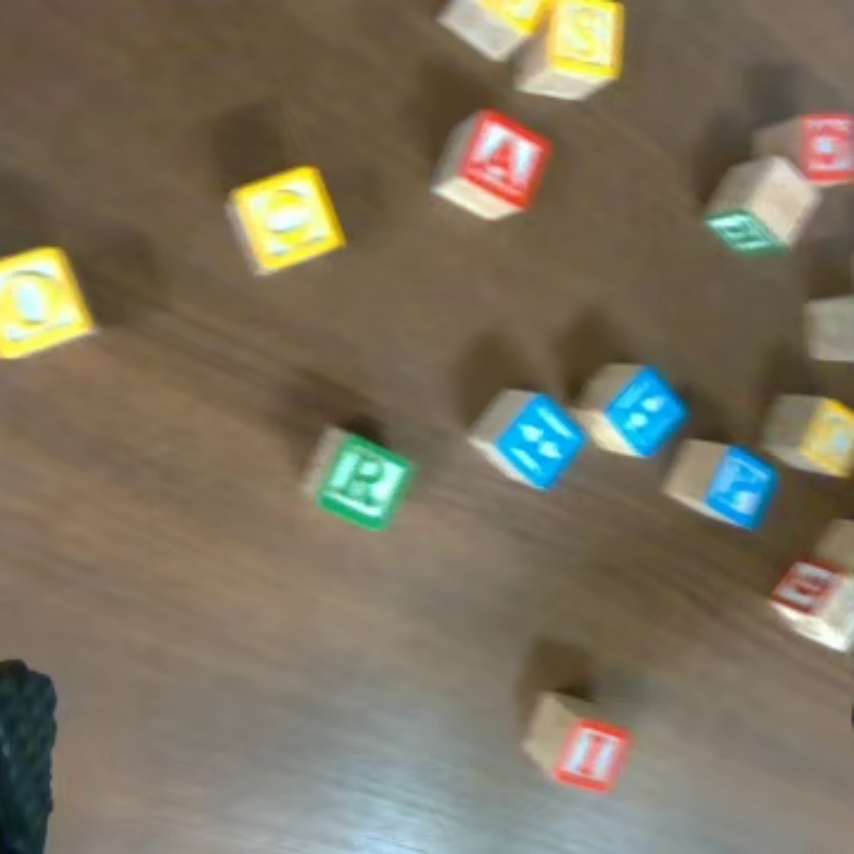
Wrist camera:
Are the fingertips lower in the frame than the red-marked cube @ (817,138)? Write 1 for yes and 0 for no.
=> 1.
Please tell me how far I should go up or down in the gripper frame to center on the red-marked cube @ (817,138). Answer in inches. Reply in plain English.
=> The up/down move of the end effector in its own frame that lines it up with the red-marked cube @ (817,138) is 1.5 inches up.
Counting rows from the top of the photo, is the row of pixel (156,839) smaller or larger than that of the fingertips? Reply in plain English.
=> The row number is larger for pixel (156,839).
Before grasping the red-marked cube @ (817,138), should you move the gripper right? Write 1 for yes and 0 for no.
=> 1
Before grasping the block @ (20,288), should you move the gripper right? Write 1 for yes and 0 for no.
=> 0
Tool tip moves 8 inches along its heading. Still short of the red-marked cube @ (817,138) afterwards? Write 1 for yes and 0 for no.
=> 1
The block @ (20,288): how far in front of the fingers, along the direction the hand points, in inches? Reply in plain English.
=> For the fingertips to be even with the block @ (20,288), the arm must advance 7.0 inches.
